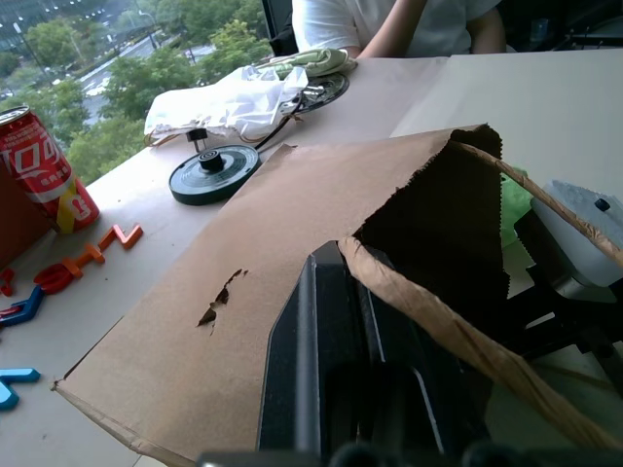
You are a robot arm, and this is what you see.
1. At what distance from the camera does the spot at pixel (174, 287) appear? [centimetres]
15.4 cm
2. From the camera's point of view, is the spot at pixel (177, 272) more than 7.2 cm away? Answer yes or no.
yes
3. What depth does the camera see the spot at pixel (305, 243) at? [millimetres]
121 mm
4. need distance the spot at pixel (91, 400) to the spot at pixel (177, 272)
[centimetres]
5.7 cm
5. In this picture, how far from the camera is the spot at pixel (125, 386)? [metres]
0.121 m
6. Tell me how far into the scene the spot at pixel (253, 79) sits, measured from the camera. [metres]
0.668 m
